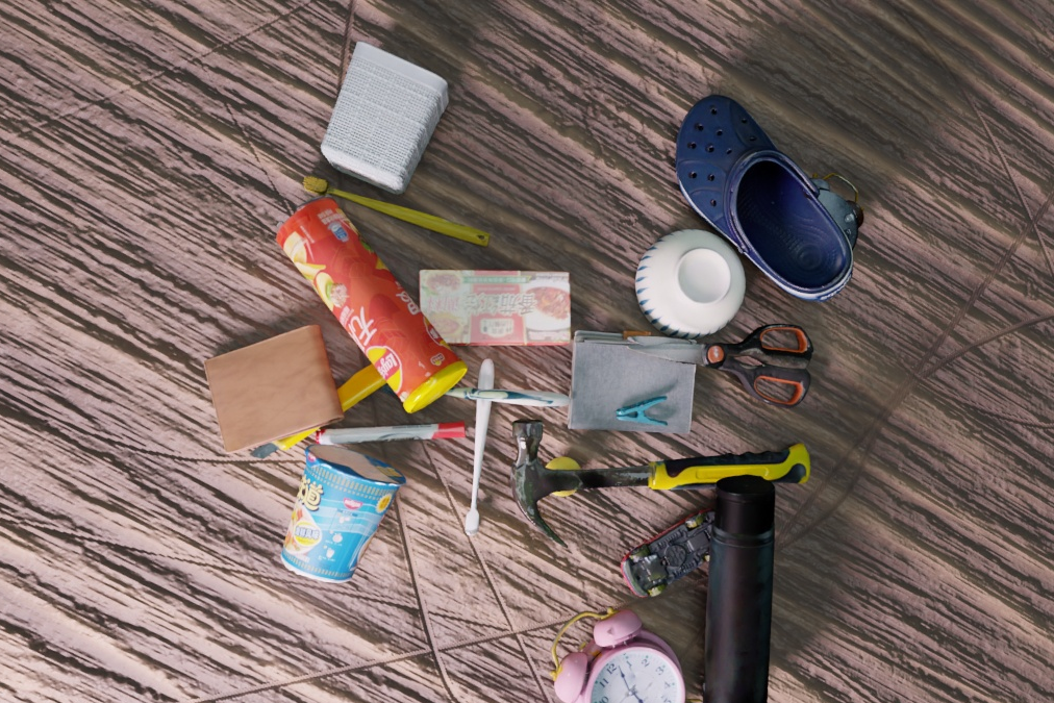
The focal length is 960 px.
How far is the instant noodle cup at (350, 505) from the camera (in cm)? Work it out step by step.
Edge pixels: (358, 452), (315, 580)
True span across the line of sight ≈ 12.9 cm
Span in pixels = sqrt((358 - 315)^2 + (580 - 452)^2) = 135 px
Distance from the camera = focal length * true span / span in pixels = 960 * 12.9 / 135 = 91.7 cm
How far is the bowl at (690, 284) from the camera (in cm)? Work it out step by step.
Edge pixels: (634, 284), (745, 284)
True span across the line of sight ≈ 11.6 cm
Span in pixels = 745 - 634 = 111 px
Distance from the camera = focal length * true span / span in pixels = 960 * 11.6 / 111 = 100.3 cm
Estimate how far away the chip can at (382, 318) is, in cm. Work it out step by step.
Edge pixels: (299, 208), (442, 395)
True span across the line of sight ≈ 22.6 cm
Span in pixels = sqrt((442 - 299)^2 + (395 - 208)^2) = 235 px
Distance from the camera = focal length * true span / span in pixels = 960 * 22.6 / 235 = 92.3 cm
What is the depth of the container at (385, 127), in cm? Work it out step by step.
Edge pixels: (408, 61), (355, 177)
True span across the line of sight ≈ 12.4 cm
Span in pixels = sqrt((408 - 355)^2 + (177 - 61)^2) = 128 px
Distance from the camera = focal length * true span / span in pixels = 960 * 12.4 / 128 = 93.0 cm
